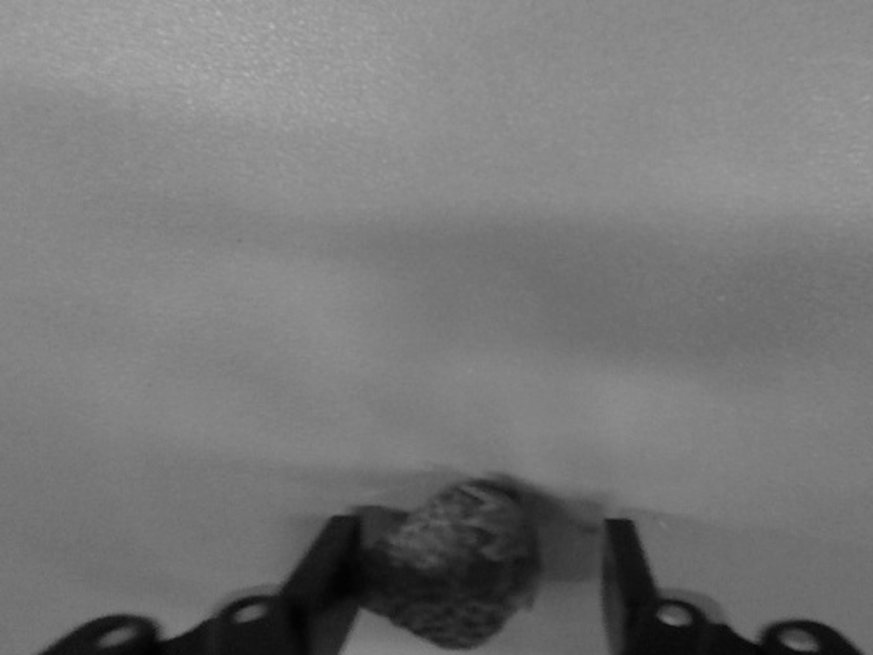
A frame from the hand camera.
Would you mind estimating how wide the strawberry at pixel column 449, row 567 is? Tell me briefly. 3.4 cm
